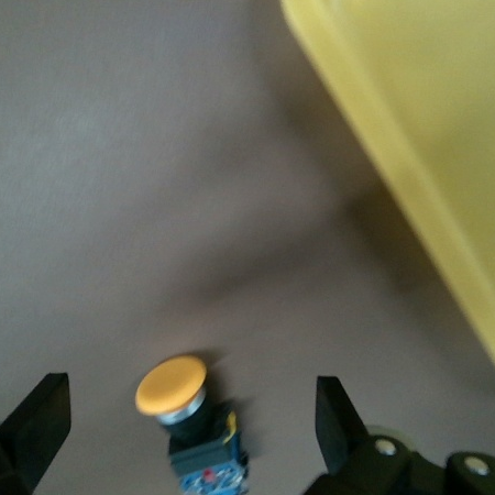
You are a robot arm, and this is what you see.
Operator: Which way is the button near (185, 403) from the hand, and how far along each of the hand's axes, in centimetres?
Robot: left 1.0 centimeters, then down 3.3 centimeters, then forward 5.0 centimeters
